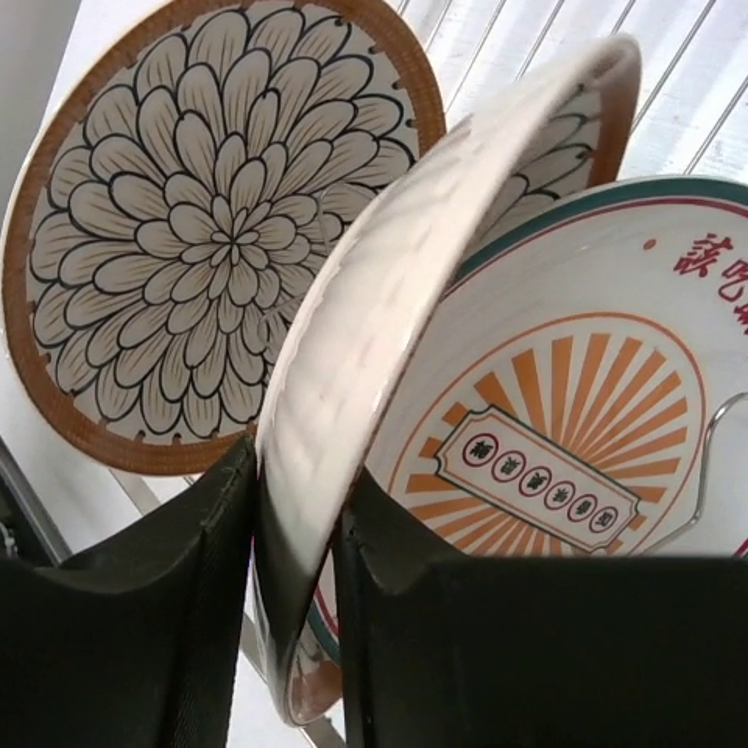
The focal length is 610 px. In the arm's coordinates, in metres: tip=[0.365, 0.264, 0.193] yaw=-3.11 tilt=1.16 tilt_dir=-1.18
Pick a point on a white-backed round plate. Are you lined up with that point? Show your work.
White-backed round plate: pixel (362, 318)
Spot straight below the gripper: (545, 463)
Gap right in the picture ~ 0.048 m, after correcting for the viewing angle (in raw pixels, the point is left of the landing spot)
Gap up in the picture ~ 0.019 m
Picture right, in the arm's axes = (cos(yaw), sin(yaw)) = (cos(-3.11), sin(-3.11)) = (-1.000, -0.032)
Picture up, in the arm's axes = (-sin(yaw), cos(yaw)) = (0.032, -1.000)
Move = gap right * picture right + gap up * picture up = 0.048 * (-1.000, -0.032) + 0.019 * (0.032, -1.000) = (-0.047, -0.021) m
Target = tip + move = (0.365, 0.264) + (-0.047, -0.021) = (0.318, 0.243) m
Distance to move = sqrt((-0.047)**2 + (-0.021)**2) = 0.051 m
Lined up (within 0.02 m)? 0.051 >= 0.02, so no
